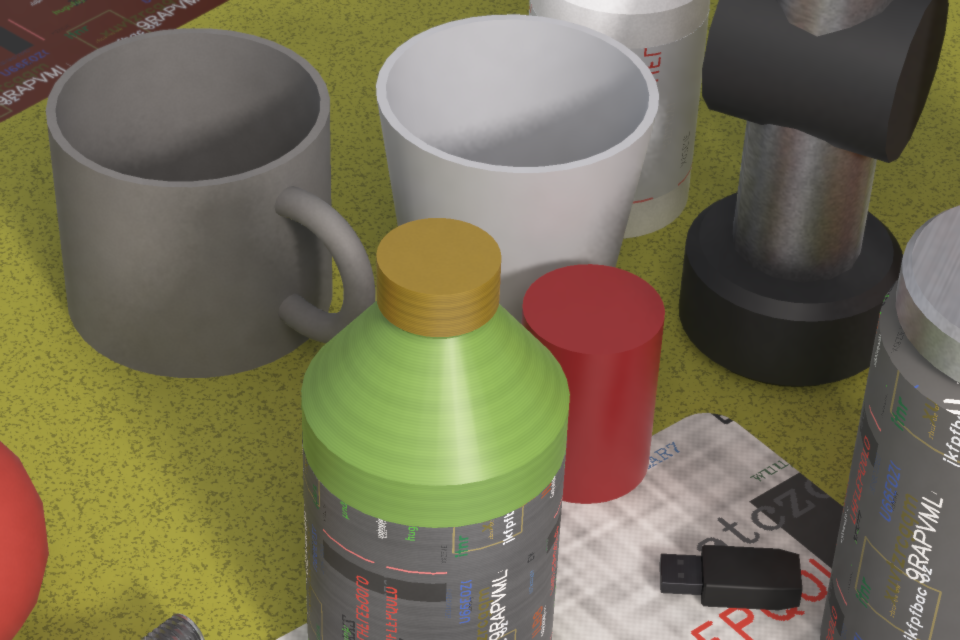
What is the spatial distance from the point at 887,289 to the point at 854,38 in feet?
0.322

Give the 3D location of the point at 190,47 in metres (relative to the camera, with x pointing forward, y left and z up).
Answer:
(0.741, 0.096, 0.090)

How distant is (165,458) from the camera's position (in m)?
0.691

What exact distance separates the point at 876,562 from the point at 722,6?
0.182 meters

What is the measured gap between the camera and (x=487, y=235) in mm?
543

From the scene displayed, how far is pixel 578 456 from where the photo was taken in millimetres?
665

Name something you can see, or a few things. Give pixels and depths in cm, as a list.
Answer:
- plug (735,577): 64.3 cm
- cup (519,120): 73.4 cm

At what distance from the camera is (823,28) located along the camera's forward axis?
25.71 inches

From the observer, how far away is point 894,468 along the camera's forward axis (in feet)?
1.824

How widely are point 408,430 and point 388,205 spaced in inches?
10.49

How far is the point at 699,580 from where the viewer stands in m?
0.645

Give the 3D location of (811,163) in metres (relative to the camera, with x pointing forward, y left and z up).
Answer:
(0.683, -0.101, 0.048)

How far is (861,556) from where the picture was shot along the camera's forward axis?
1.913 ft

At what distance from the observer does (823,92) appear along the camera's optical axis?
2.158ft

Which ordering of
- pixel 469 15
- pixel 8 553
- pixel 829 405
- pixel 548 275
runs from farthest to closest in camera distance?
pixel 469 15 → pixel 829 405 → pixel 548 275 → pixel 8 553

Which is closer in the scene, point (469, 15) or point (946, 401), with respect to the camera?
point (946, 401)

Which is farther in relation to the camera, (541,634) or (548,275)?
(548,275)
